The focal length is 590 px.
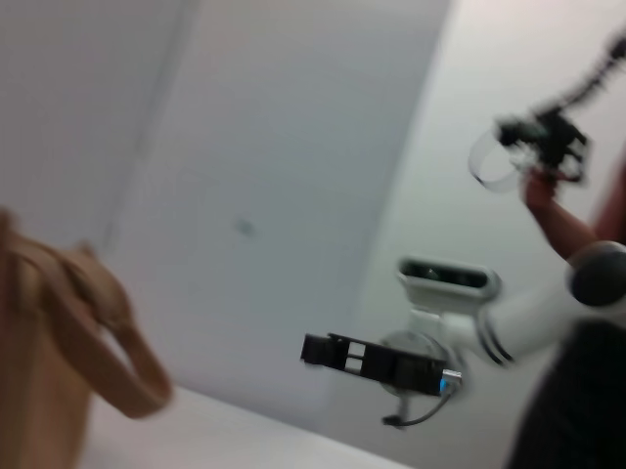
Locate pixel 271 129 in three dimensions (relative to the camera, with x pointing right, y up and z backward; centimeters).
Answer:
(-5.7, 17.6, -97.3)

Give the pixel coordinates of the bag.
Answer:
[93, 327]

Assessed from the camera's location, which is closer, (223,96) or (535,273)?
(223,96)

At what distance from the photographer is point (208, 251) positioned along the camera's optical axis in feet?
3.24

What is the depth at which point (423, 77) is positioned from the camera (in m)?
0.96

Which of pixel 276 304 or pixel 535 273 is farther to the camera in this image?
pixel 535 273

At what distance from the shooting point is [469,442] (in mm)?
1480

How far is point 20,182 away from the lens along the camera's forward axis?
720 millimetres

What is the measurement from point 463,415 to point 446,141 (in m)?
0.68

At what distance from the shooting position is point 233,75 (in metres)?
0.97

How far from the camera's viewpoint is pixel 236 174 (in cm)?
97.9

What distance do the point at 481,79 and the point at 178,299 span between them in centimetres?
94.4

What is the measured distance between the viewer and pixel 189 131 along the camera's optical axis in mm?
974

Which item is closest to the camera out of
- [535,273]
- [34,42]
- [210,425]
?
[34,42]

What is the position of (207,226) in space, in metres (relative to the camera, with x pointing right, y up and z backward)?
(-0.163, 0.018, -0.986)

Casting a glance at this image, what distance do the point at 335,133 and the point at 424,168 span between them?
571 mm

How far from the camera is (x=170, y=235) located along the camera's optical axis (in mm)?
988

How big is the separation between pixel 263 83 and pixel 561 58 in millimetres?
872
